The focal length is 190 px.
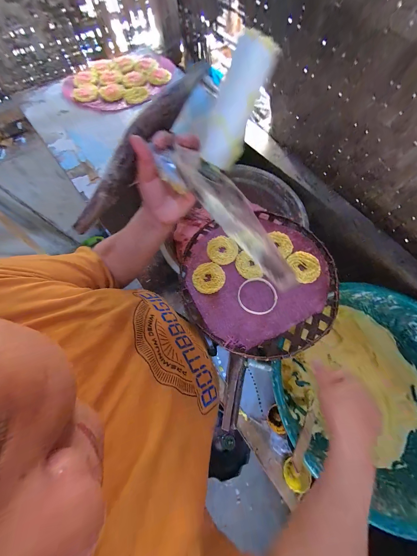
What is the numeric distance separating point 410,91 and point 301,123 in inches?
11.92

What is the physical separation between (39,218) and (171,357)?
4.247ft

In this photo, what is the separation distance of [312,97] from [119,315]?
0.809 m

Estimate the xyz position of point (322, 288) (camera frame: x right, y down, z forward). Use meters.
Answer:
(0.271, 0.025, 0.458)

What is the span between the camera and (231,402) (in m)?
0.482

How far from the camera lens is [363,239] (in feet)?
2.218

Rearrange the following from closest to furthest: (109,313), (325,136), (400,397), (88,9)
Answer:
(109,313) < (400,397) < (325,136) < (88,9)

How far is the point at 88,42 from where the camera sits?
30.40 inches

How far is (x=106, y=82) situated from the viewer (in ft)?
2.105

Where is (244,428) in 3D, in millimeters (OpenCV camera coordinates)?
(96, 402, 514)

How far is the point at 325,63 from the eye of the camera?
507 mm

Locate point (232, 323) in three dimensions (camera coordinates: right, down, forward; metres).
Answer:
(0.053, 0.102, 0.434)

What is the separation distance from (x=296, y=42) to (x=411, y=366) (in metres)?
0.944

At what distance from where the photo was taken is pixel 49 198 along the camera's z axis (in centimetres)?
102.1

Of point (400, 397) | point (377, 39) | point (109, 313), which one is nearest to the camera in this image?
point (109, 313)

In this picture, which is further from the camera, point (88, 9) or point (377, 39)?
point (88, 9)

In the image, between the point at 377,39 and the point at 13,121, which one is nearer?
the point at 377,39

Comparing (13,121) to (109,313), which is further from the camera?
(13,121)

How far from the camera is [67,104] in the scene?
0.600m

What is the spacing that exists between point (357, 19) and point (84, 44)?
0.980 meters

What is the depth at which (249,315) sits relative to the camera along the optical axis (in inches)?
17.27

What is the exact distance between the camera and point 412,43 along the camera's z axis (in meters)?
0.367

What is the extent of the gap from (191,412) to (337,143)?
789 millimetres
